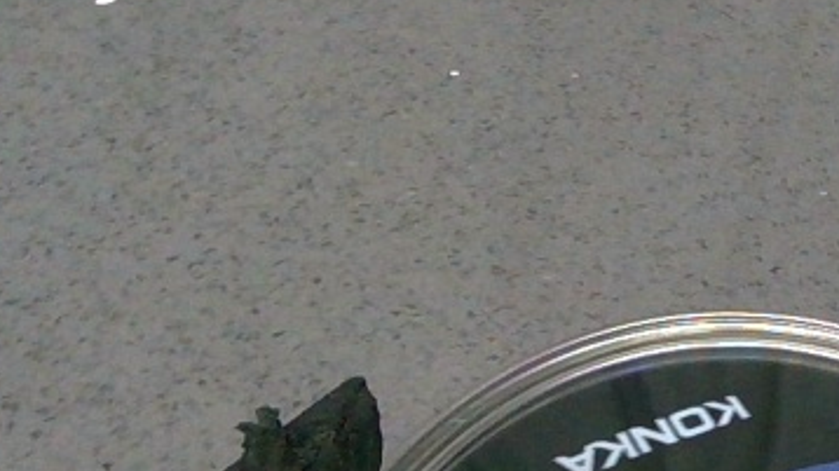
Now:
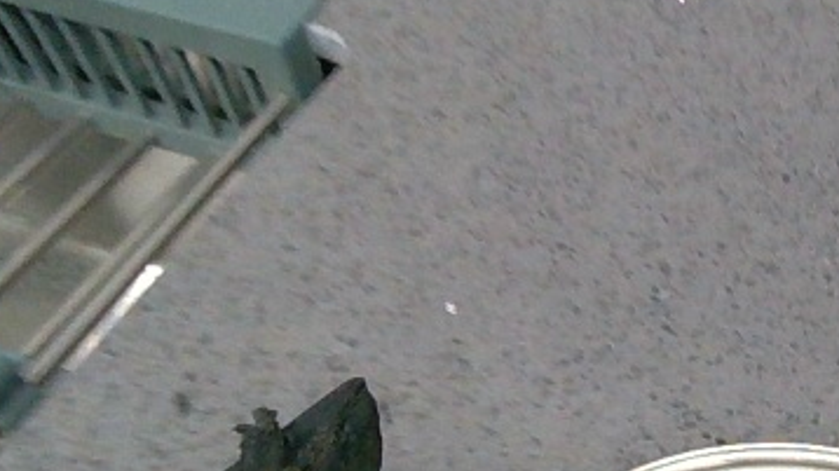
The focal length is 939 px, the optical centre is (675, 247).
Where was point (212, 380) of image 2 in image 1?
out of view
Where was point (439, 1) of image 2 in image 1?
out of view
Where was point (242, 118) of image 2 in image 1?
out of view
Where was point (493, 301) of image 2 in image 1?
out of view
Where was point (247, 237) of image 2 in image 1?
out of view
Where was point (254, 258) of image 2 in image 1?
out of view
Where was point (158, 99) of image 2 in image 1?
out of view
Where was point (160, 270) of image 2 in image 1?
out of view
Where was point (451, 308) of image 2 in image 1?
out of view
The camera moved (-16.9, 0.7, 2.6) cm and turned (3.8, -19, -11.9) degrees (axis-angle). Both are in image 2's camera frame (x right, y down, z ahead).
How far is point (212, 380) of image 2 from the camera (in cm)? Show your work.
Same point in image 1: out of view, so can't triangulate
Depth ≈ 24.5 cm
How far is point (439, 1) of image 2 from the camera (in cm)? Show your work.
Same point in image 1: out of view, so can't triangulate
Depth ≈ 36.3 cm
